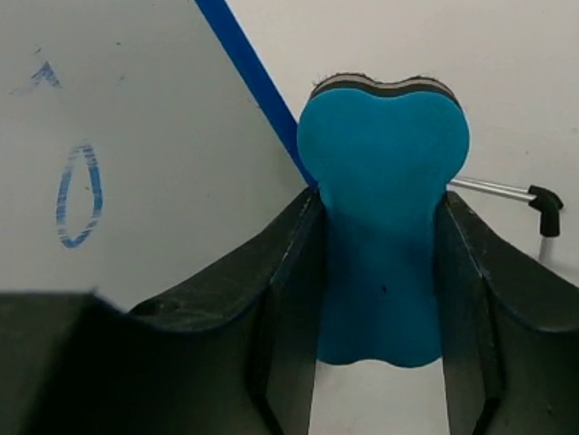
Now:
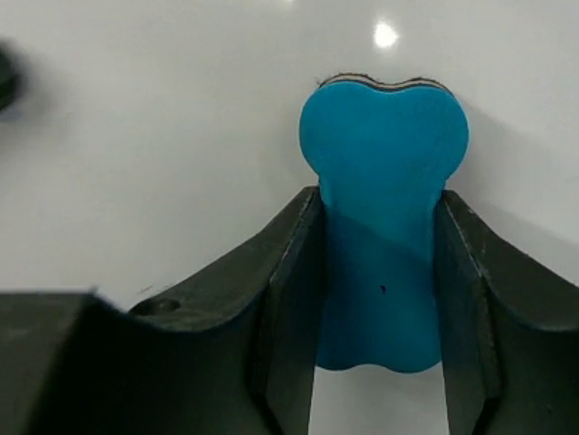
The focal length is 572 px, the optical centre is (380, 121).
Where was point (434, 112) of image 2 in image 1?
moved
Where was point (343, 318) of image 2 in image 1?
moved
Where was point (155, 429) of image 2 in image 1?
on the gripper
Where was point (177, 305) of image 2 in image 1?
on the gripper
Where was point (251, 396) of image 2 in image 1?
on the gripper
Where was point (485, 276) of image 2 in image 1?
on the gripper
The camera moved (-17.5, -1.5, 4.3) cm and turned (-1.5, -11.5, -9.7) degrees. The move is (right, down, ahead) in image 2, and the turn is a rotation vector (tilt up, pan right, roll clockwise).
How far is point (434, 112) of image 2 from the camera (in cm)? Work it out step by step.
In image 1: it moved, so can't triangulate
Depth ≈ 12.6 cm
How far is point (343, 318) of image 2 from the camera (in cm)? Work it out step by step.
In image 1: it moved, so can't triangulate
Depth ≈ 13.0 cm
